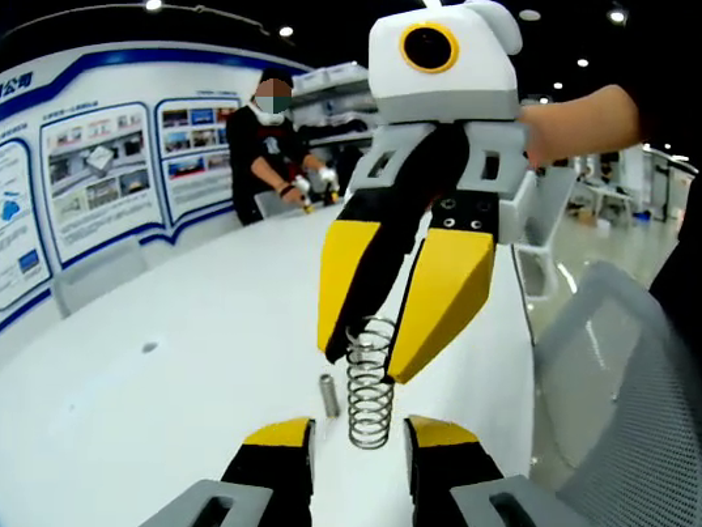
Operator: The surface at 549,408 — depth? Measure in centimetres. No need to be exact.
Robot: 23 centimetres
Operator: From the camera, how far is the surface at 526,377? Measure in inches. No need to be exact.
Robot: 11 inches
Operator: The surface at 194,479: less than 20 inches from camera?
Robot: yes
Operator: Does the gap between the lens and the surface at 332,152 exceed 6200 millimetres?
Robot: no
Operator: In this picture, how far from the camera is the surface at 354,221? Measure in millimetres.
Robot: 101 millimetres
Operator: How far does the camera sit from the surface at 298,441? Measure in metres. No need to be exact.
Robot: 0.08 metres
